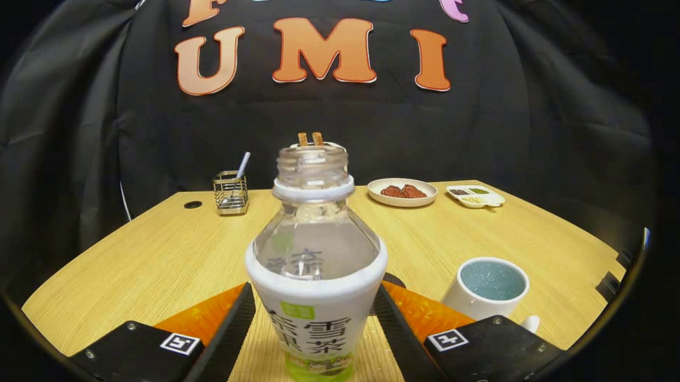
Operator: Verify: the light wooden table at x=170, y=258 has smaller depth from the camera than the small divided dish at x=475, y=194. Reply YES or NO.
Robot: YES
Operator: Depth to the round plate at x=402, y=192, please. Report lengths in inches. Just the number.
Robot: 23.4
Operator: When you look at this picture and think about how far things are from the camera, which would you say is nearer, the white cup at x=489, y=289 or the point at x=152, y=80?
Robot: white cup at x=489, y=289
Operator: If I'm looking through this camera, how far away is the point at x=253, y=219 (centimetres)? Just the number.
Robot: 43.8
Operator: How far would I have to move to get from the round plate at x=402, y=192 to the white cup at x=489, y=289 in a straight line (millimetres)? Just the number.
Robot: 427
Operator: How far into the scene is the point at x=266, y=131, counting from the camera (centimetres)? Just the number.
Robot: 67.1
